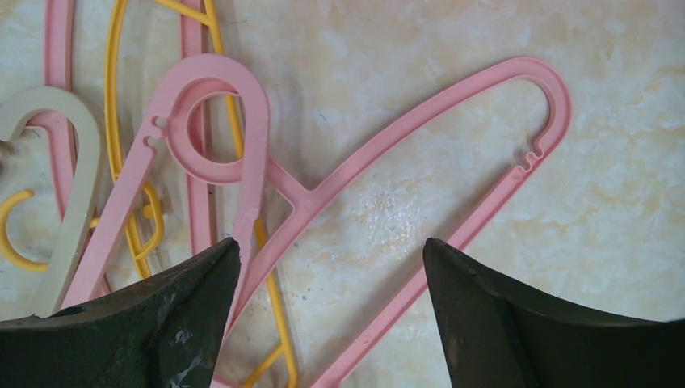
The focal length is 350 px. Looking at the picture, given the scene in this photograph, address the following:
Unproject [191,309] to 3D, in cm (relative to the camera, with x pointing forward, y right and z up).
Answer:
(9.8, -4.3, -3.2)

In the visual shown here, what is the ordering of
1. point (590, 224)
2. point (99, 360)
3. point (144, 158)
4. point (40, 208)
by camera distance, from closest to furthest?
point (99, 360)
point (144, 158)
point (40, 208)
point (590, 224)

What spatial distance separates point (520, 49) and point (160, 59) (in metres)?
0.280

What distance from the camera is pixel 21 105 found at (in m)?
0.242

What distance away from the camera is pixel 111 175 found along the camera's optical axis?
25.9cm

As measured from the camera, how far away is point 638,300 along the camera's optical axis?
0.296 m

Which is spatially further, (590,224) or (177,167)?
(590,224)

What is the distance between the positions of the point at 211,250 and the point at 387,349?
21.0 centimetres

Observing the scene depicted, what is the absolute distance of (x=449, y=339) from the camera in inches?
4.64

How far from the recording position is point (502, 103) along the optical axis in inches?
10.96

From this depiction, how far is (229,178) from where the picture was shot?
0.252m

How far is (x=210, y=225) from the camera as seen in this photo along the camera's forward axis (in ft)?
0.843

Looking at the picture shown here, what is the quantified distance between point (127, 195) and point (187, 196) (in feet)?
0.132

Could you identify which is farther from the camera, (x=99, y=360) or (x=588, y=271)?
(x=588, y=271)

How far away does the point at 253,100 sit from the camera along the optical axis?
233 mm

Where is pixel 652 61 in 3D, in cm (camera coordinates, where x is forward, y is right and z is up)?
(28.5, 25.5, 11.2)

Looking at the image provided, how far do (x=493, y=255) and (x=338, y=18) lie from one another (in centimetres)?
22.4

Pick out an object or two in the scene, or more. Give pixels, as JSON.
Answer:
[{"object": "pink hanger", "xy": [417, 117]}]
